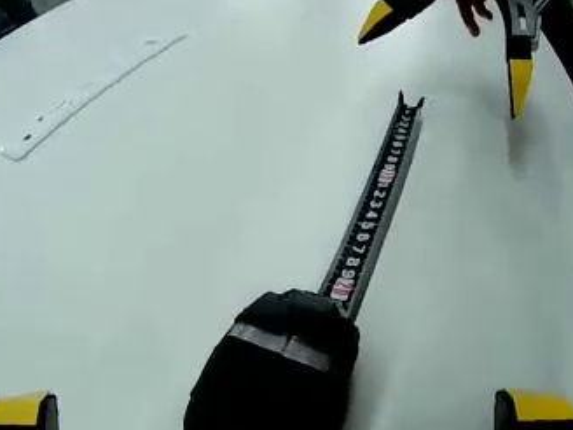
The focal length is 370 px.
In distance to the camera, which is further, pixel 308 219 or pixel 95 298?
pixel 308 219

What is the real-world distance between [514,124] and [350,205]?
0.750 feet

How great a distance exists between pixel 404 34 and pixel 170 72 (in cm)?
33.8

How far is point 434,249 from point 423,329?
0.06 meters

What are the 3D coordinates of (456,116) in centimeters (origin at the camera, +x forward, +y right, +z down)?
(33.5, 17.1, -10.0)

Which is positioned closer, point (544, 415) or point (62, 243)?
point (544, 415)

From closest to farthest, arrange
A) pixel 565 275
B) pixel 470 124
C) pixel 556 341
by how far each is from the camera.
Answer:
pixel 556 341 < pixel 565 275 < pixel 470 124

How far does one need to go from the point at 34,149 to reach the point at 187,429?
344 millimetres

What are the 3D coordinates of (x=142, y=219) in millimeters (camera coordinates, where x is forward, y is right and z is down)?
(251, -103, 3)

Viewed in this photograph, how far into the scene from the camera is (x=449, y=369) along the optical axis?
0.18 m

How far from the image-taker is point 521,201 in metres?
0.26

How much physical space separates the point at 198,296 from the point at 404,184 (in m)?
0.17

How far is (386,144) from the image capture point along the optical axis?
0.29 m

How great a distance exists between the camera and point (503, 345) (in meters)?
0.18

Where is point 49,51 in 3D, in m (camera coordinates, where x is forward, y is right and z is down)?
(0.508, -0.417, -0.287)

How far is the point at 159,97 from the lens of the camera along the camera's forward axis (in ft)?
1.19

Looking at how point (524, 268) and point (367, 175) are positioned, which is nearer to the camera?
point (524, 268)

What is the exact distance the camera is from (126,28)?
1.747 feet

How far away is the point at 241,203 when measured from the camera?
10.21 inches

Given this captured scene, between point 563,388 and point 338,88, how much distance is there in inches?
13.12

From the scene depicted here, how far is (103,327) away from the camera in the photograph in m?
0.20

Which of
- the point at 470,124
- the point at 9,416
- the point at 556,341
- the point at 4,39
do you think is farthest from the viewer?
the point at 4,39

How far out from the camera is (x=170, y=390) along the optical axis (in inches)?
6.80
